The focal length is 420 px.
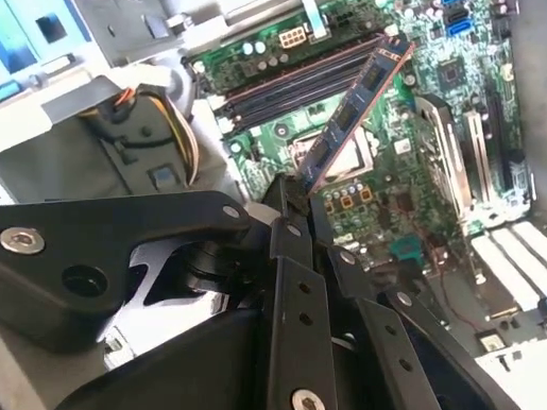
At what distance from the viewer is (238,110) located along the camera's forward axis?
0.35m

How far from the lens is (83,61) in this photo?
0.21 meters

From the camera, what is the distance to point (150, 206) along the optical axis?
95mm

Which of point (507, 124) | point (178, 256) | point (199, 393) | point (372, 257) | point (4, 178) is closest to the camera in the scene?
point (199, 393)

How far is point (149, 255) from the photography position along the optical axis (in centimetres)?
9.0

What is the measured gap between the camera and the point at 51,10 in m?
0.19

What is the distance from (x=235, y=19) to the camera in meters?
0.35

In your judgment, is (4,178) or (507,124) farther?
(507,124)

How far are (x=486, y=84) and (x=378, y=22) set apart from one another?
0.10 metres

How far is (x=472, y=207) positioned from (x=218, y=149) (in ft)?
0.72

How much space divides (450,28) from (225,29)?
0.17 m

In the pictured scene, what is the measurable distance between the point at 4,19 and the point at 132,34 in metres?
0.07

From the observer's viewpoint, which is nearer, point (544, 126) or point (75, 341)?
point (75, 341)

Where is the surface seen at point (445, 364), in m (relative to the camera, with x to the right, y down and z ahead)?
(0.040, 0.037, 0.094)

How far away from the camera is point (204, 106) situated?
363 millimetres

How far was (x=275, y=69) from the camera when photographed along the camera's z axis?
0.34 metres

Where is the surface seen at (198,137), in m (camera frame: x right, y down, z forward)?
(-0.068, -0.060, 0.381)

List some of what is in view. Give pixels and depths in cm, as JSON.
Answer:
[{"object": "green motherboard", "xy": [421, 192], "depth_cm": 39.0}]
